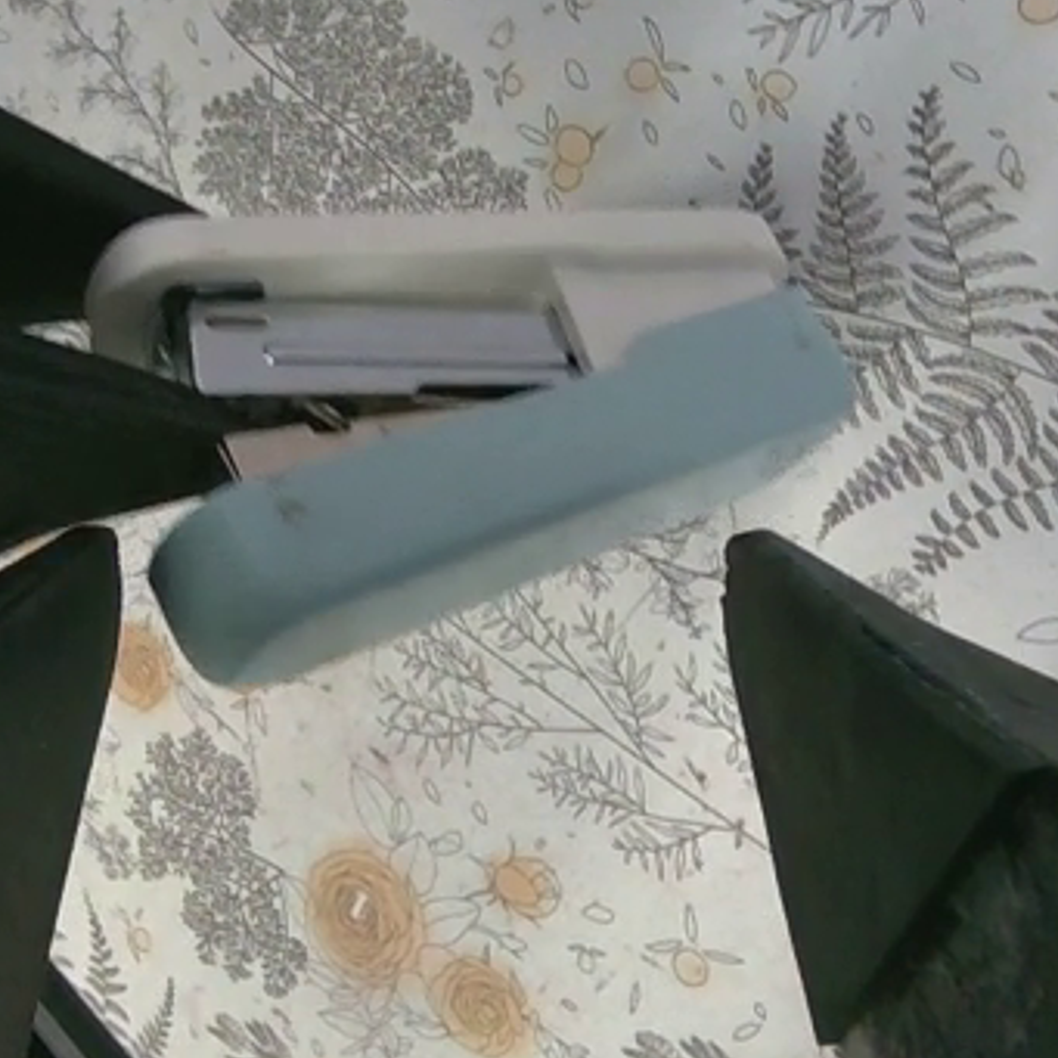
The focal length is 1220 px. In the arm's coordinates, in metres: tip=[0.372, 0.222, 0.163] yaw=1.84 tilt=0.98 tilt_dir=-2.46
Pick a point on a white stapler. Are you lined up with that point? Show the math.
White stapler: pixel (501, 392)
Going straight down, the gripper lands at: (421, 556)
Offset right in the image: about 0.002 m
Offset up in the image: about 0.020 m
Image right, in the arm's axes = (cos(yaw), sin(yaw)) = (cos(1.84), sin(1.84)) = (-0.266, 0.964)
Image up, in the arm's axes = (-sin(yaw), cos(yaw)) = (-0.964, -0.266)
Move = offset right * image right + offset up * image up = 0.002 * (-0.266, 0.964) + 0.020 * (-0.964, -0.266) = (-0.020, -0.003) m
New position = tip + move = (0.372, 0.222) + (-0.020, -0.003) = (0.352, 0.219) m
Distance to move = sqrt((-0.020)^2 + (-0.003)^2) = 0.02022 m
Lined up (within 0.02 m)? 0.02022 >= 0.02, so no
